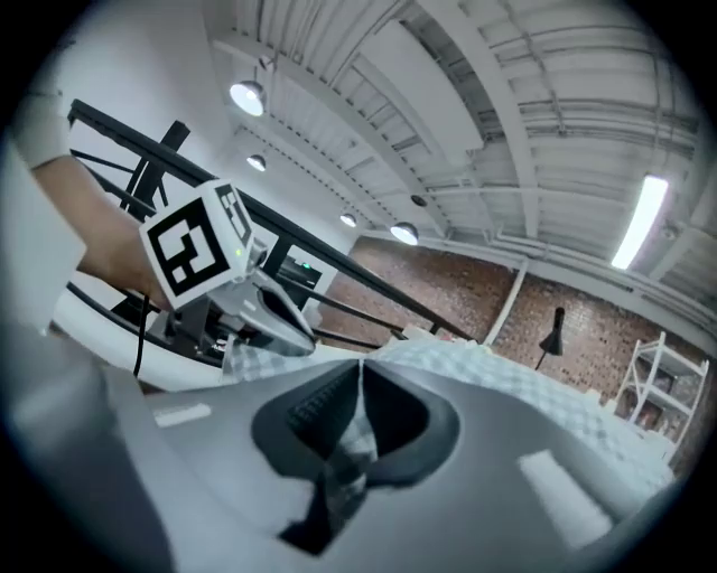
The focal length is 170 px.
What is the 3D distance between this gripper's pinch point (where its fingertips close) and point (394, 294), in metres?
0.937

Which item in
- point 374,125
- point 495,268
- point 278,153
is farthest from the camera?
point 278,153

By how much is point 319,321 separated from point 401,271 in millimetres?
3737

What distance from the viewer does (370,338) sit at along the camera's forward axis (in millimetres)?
4122

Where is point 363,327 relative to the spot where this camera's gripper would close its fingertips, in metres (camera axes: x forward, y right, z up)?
(4.371, 0.056, -1.258)

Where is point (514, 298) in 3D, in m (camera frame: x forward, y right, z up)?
(2.058, 2.334, -0.295)

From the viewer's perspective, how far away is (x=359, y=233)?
6.772 meters

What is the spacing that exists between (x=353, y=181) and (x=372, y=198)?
0.721m

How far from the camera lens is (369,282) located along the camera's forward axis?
907 mm

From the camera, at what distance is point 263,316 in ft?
0.484

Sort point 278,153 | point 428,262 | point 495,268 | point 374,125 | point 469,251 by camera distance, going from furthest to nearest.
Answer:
point 278,153 → point 428,262 → point 469,251 → point 495,268 → point 374,125

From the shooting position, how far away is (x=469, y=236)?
3.236m

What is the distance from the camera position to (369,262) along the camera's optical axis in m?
5.588

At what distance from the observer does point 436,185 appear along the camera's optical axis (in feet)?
8.746

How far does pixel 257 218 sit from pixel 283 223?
109 mm

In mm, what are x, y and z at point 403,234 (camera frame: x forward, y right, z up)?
(2801, 721, 764)

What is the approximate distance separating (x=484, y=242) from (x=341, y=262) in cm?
338.2

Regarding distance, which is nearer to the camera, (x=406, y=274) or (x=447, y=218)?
(x=447, y=218)

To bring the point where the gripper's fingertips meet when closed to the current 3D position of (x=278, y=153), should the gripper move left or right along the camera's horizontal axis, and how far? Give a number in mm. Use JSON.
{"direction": "left", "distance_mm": 2714}

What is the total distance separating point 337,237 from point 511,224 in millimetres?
5494

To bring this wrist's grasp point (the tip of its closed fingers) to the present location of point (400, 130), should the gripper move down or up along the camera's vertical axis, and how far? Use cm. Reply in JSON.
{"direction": "up", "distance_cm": 220.5}

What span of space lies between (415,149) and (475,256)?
7.291 feet

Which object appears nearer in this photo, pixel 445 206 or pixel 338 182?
pixel 445 206

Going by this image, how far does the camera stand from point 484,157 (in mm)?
1556

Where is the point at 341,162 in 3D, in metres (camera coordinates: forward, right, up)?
(3.674, -0.506, 2.860)

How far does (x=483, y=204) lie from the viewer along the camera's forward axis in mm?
2006
